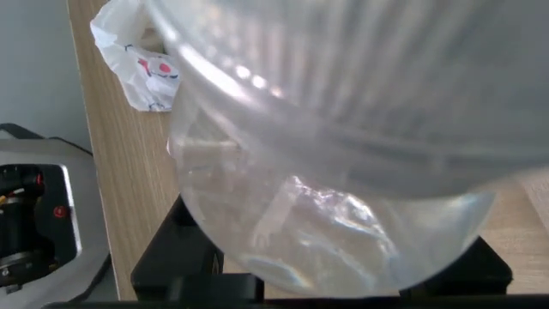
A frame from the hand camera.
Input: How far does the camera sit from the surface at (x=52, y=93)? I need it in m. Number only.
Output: 1.036
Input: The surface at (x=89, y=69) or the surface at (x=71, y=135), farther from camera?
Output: surface at (x=71, y=135)
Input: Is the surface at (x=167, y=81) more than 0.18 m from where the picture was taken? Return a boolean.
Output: True
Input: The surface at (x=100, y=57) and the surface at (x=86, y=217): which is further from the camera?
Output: surface at (x=86, y=217)
